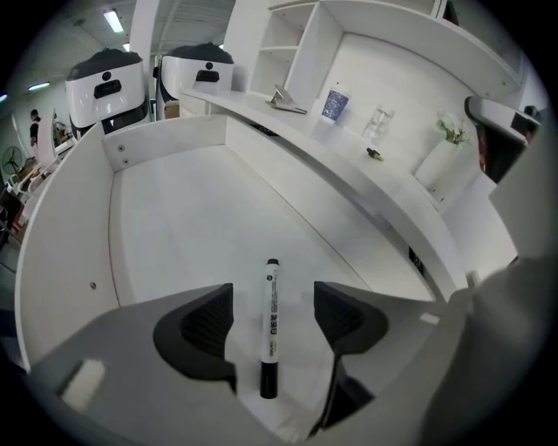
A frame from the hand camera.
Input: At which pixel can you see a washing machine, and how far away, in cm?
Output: There isn't a washing machine in this view.
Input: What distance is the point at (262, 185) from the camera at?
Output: Close to 25.1 centimetres.
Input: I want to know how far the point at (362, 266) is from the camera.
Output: 17.1 centimetres.
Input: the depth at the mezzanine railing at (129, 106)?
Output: I can't find the mezzanine railing in this picture.
